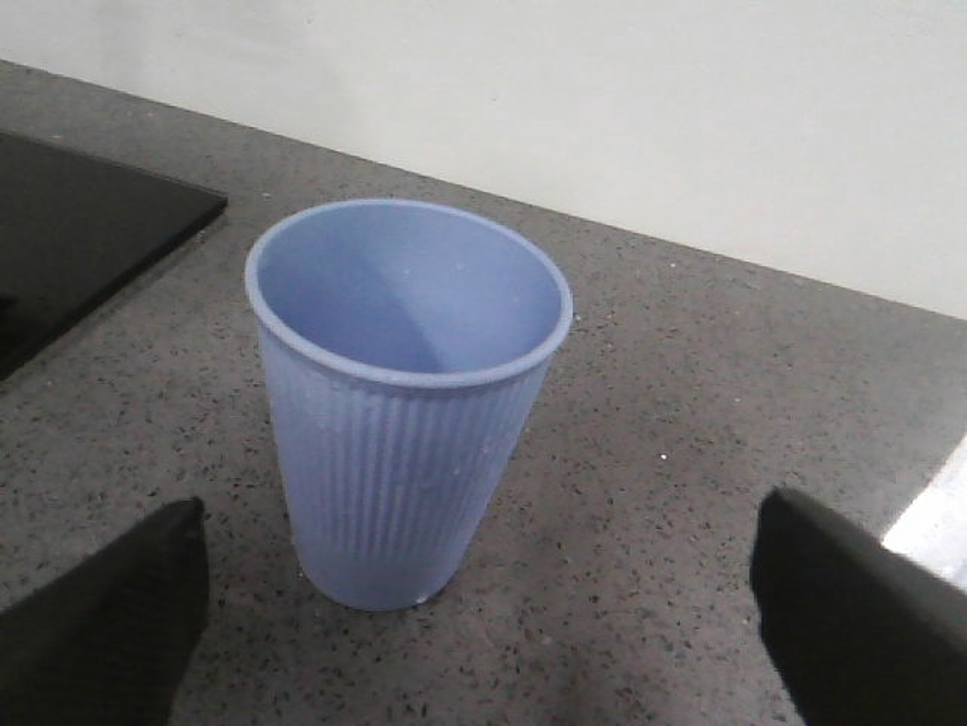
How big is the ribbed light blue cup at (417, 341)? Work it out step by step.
Actual size ≈ 11.3 cm
Opposite edges: (391, 200), (459, 560)
Size in pixels = √((459 − 391)² + (560 − 200)²) = 366 px
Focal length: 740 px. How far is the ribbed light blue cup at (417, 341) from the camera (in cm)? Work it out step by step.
Depth = focal length × actual size ÷ size in pixels = 740 × 11.3 ÷ 366 = 22.8 cm
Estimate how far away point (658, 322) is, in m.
0.395
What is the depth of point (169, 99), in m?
0.501
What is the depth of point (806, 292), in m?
0.445
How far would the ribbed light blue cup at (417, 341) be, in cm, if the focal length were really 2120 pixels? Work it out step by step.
Depth = focal length × actual size ÷ size in pixels = 2120 × 11.3 ÷ 366 = 65.5 cm
